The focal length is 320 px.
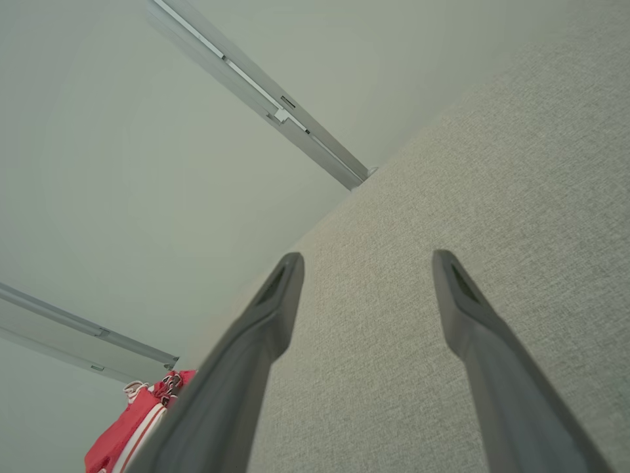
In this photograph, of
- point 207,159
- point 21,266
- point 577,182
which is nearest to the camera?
point 577,182

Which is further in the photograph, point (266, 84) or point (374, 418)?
point (266, 84)

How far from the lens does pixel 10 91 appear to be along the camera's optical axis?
72.6 cm

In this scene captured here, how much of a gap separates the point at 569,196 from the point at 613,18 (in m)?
0.20

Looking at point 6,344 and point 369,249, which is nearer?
point 369,249

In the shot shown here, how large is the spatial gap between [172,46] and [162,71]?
0.06 metres

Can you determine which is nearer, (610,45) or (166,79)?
(610,45)

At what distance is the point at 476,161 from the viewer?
0.910 feet

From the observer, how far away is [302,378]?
0.30 m

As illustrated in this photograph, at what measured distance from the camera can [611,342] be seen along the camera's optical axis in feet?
0.44

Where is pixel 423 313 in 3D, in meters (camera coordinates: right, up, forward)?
(0.080, -0.057, 0.230)

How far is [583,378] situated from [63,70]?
0.94 m

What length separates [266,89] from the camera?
0.70 metres

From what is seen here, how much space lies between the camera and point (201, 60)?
672mm

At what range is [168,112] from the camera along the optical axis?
2.425 feet

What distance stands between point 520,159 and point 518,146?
1.6 cm

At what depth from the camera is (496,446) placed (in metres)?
0.06

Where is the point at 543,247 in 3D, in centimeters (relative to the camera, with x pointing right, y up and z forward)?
(14.1, -0.7, 18.4)

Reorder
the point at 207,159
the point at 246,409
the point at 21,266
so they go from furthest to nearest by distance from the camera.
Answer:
the point at 21,266 > the point at 207,159 > the point at 246,409

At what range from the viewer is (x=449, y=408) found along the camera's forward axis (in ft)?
0.59

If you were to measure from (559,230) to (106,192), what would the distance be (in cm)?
96.2

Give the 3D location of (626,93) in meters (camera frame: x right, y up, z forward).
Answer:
(0.215, 0.100, 0.193)

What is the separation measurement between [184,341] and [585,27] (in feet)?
4.37
